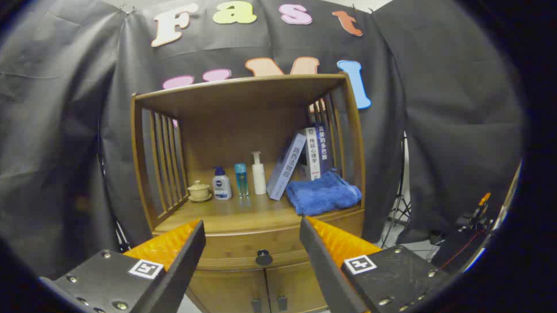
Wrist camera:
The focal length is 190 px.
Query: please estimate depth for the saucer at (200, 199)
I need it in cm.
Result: I'd estimate 60.2 centimetres.
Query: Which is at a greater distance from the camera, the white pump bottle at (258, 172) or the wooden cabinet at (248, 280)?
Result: The white pump bottle sits farther back.
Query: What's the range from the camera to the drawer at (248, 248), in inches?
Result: Maybe 15.6 inches.
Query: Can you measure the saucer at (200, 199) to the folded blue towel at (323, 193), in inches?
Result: Around 16.5 inches, point to point.
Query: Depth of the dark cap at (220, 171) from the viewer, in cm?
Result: Roughly 62.8 centimetres from the viewpoint.
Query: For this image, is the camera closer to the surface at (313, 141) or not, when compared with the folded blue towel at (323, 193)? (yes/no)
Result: No
